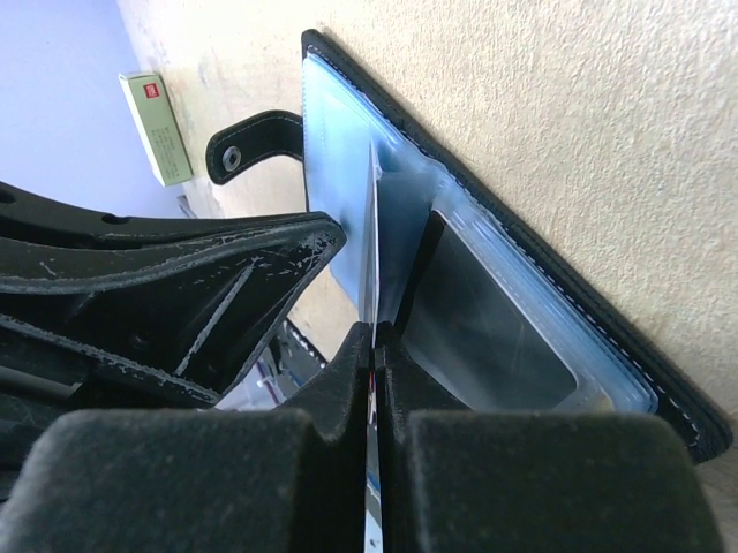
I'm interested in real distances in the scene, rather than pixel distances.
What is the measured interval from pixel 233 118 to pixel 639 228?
0.260 metres

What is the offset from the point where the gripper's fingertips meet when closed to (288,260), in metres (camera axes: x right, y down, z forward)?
(-0.032, -0.024, 0.021)

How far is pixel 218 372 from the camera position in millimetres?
174

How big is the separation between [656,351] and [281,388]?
423 mm

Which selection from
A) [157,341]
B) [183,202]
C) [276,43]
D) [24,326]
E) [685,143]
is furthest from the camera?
[183,202]

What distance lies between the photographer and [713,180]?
0.067m

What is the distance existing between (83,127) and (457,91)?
25.51 inches

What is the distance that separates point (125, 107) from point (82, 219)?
0.553 metres

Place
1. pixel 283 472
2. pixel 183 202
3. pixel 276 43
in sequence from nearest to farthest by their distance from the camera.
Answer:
pixel 283 472, pixel 276 43, pixel 183 202

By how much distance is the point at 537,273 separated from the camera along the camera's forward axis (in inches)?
3.82

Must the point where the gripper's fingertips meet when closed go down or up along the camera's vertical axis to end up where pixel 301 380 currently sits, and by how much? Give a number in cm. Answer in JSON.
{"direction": "down", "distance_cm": 6.9}

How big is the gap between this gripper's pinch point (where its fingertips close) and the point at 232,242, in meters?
0.057

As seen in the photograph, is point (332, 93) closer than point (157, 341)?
Yes

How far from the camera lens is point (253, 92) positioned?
0.763ft

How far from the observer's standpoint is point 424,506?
31 millimetres

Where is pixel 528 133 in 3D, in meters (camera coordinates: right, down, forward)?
(0.031, -0.031, 0.093)

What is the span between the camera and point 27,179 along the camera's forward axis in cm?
57.6

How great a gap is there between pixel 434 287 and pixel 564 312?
0.048m

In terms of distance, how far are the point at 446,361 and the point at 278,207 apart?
6.48 inches

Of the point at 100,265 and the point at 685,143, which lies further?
the point at 100,265

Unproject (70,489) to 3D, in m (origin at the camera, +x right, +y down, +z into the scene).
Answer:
(-0.021, 0.014, 0.031)

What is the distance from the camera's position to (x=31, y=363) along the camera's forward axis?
0.417ft

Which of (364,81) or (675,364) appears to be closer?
(675,364)

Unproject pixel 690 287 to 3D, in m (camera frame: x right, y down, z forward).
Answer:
(0.053, 0.001, 0.076)

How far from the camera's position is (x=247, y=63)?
223 millimetres

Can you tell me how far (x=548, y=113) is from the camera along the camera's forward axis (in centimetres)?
8.7

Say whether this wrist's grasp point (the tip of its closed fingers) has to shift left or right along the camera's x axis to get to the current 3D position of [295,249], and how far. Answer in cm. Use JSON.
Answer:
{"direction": "left", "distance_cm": 2.9}
